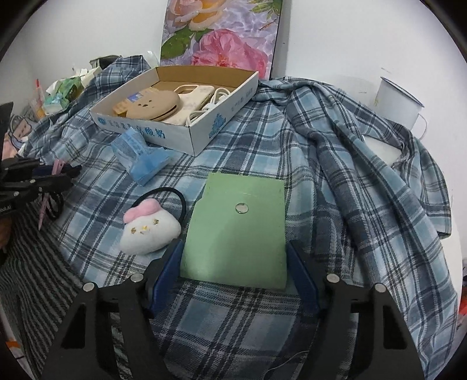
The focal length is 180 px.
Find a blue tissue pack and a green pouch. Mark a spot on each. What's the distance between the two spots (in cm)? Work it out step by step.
Blue tissue pack: at (143, 161), depth ≈ 14.7 cm
Green pouch: at (231, 247), depth ≈ 11.5 cm
Gap across the image ≈ 10.3 cm
Depth gap = 14.7 − 11.5 = 3.2 cm
Distance = √(gap across the image² + depth gap²) = √(10.3² + 3.2²) = 10.8 cm
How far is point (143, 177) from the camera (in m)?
0.149
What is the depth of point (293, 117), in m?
0.208
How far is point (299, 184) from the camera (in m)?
0.144
